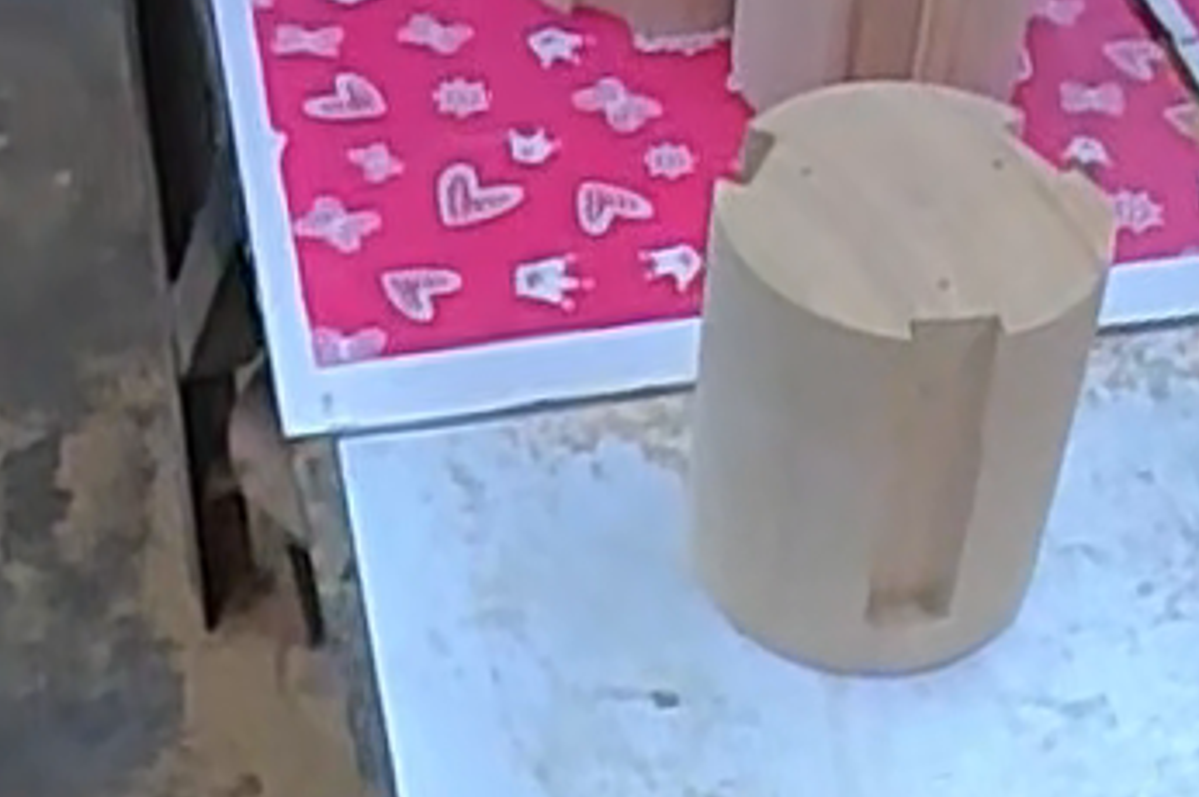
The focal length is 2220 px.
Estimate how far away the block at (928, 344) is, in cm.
46.5
